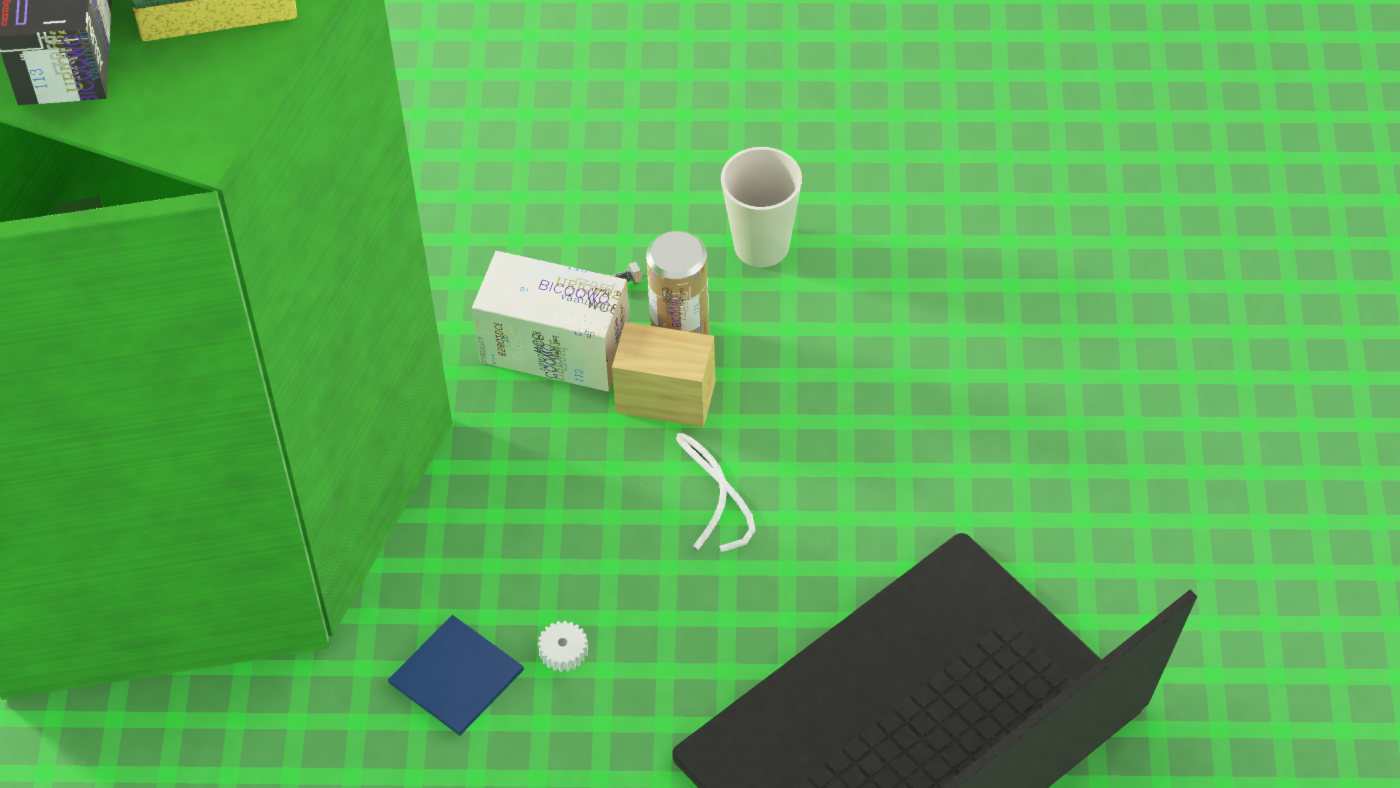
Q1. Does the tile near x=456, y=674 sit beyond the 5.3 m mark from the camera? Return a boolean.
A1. False

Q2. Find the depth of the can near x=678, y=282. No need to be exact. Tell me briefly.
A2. Around 2.5 m.

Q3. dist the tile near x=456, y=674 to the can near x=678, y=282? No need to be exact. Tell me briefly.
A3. Looks like 0.4 m.

